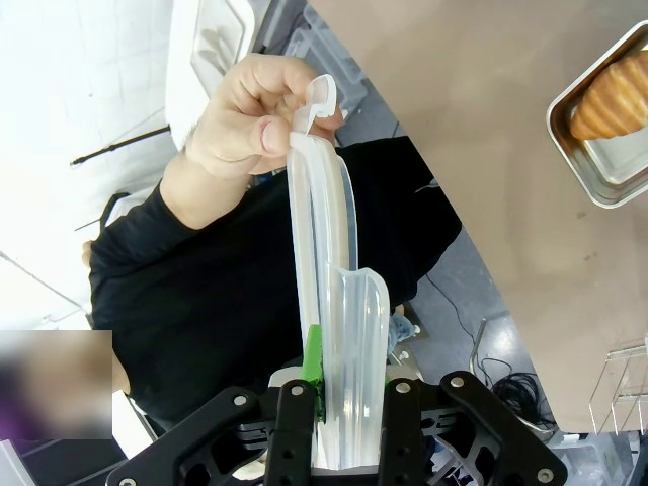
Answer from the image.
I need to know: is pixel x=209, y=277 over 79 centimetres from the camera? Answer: Nope.
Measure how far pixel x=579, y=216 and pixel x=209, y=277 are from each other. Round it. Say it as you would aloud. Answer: Fifty-five centimetres.
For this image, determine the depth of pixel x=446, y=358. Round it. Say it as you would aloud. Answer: Two hundred fifteen centimetres.
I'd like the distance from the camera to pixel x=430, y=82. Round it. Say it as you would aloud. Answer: Forty-eight centimetres.
